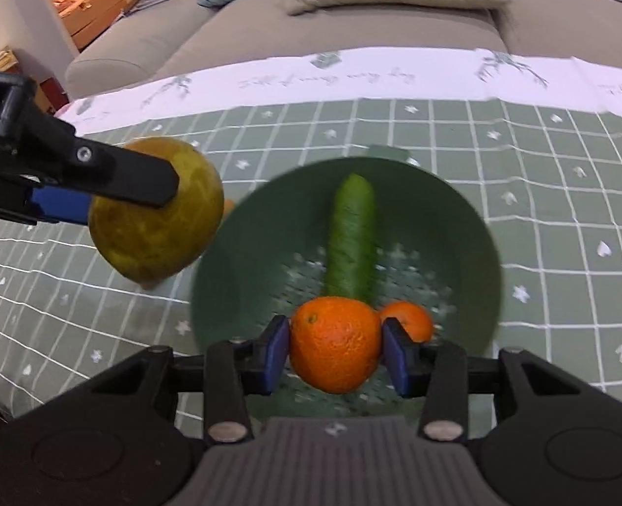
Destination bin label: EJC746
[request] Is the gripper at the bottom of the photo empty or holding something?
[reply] The gripper at the bottom is holding an orange fruit between its fingers.
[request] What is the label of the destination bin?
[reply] EJC746
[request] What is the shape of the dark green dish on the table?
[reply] The dark green dish is round.
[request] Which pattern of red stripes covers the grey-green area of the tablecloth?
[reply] The grey-green area of the tablecloth has no red stripes; it has a grid of white lines with small white motifs.
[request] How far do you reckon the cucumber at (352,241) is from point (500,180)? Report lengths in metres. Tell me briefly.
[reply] Roughly 0.181 m in a straight line.
